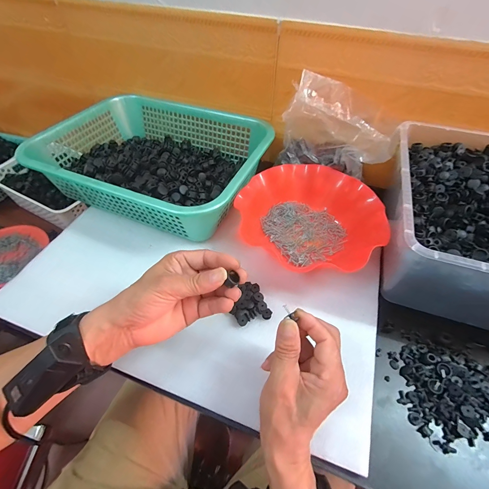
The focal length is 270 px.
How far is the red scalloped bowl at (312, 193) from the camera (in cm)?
44.9
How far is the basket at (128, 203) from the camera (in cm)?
51.3
